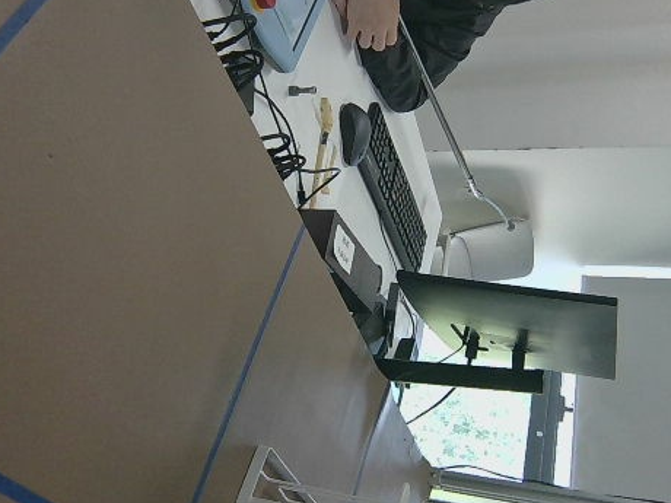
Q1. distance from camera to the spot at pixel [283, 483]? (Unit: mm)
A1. about 755 millimeters

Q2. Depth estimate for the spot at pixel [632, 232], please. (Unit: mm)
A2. about 2528 millimeters

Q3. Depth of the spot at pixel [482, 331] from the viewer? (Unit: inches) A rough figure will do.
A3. about 46 inches

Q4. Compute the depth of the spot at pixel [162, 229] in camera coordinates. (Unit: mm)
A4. about 566 millimeters

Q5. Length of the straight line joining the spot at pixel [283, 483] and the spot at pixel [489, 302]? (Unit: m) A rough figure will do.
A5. about 0.43 meters

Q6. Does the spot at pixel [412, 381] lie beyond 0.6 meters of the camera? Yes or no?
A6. yes

